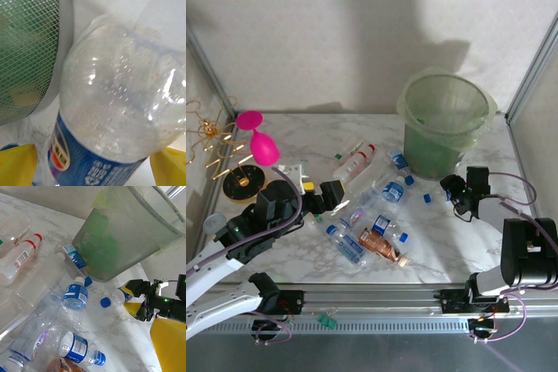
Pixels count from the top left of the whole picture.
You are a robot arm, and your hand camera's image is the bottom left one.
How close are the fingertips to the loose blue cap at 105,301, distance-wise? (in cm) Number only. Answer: 40.2
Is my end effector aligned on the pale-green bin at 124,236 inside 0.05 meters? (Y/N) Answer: N
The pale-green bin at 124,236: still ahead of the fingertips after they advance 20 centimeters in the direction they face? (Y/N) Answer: Y
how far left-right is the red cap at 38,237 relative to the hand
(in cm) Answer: left: 11.2
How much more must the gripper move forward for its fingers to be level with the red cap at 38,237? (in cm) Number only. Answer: 39.4
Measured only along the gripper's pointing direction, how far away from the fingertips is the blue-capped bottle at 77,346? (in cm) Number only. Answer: 14.3
